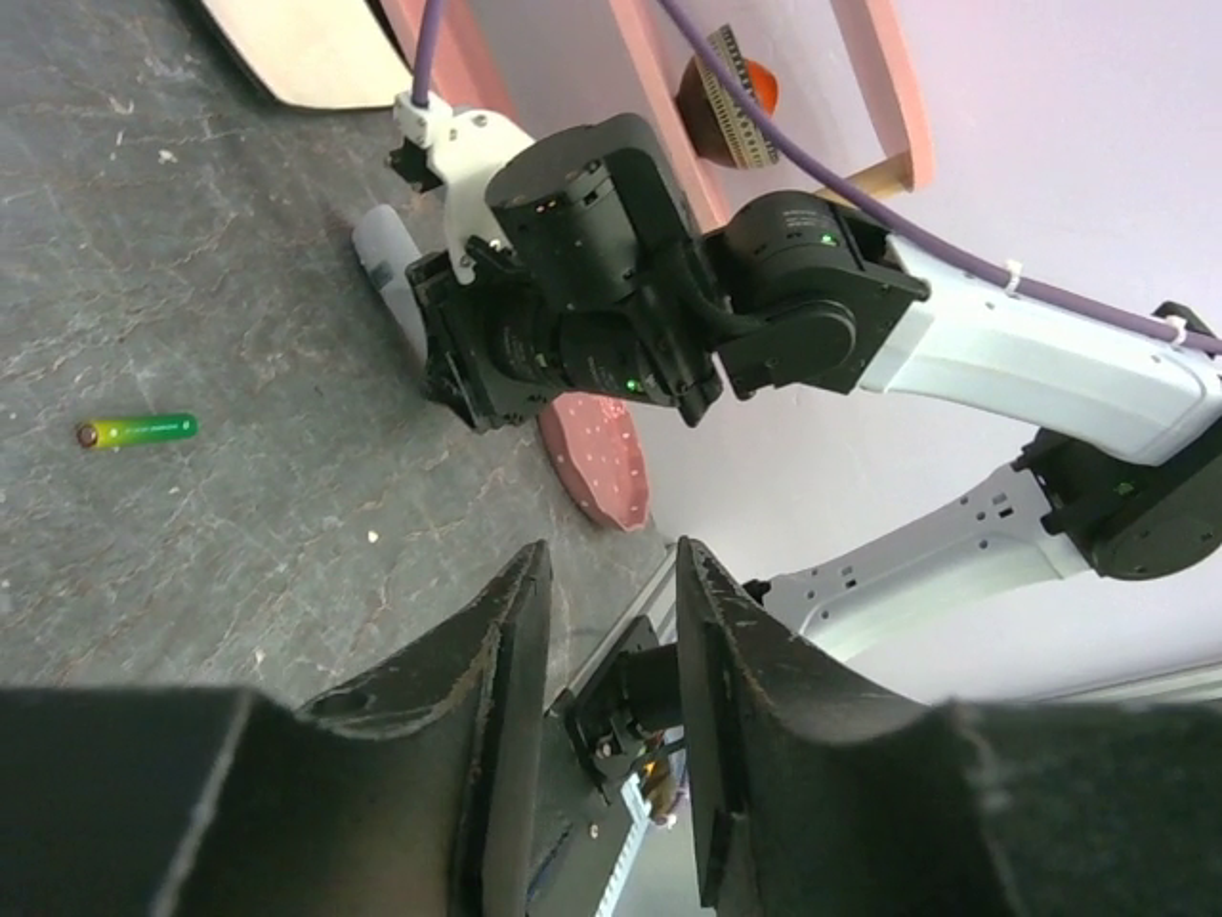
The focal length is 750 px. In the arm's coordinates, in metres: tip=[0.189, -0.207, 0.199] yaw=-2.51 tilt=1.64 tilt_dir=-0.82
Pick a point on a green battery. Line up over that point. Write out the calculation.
Green battery: at (155, 428)
Where the gripper would land: (6, 774)
Error right in the image ~ -0.026 m, ignoring height (the point only appears right of the landing spot because of the viewpoint)
Error up in the image ~ 0.119 m
Image right, in the arm's axes = (cos(yaw), sin(yaw)) = (cos(-2.51), sin(-2.51)) = (-0.807, -0.590)
Image up, in the arm's axes = (-sin(yaw), cos(yaw)) = (0.590, -0.807)
Move = error right * image right + error up * image up = -0.026 * (-0.807, -0.590) + 0.119 * (0.590, -0.807) = (0.091, -0.081) m
Goal = tip + move = (0.189, -0.207) + (0.091, -0.081) = (0.280, -0.288) m
Length of the move = sqrt(0.091**2 + (-0.081)**2) = 0.122 m
Lined up before the move (within 0.02 m)? 0.122 >= 0.02, so no
